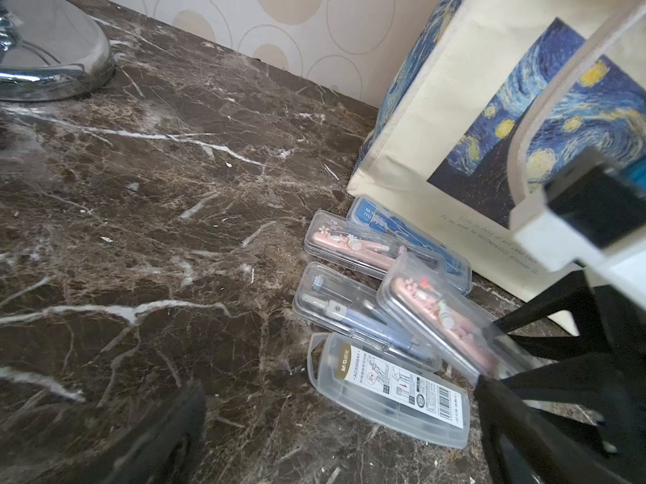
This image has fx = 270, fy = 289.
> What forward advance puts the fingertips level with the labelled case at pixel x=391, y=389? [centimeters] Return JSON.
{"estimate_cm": 7.0}
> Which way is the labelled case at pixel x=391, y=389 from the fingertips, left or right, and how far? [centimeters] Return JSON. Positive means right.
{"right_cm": 3.8}
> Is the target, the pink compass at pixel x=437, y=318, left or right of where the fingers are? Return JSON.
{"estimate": "right"}
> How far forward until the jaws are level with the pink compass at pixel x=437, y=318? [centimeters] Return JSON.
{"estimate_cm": 8.1}
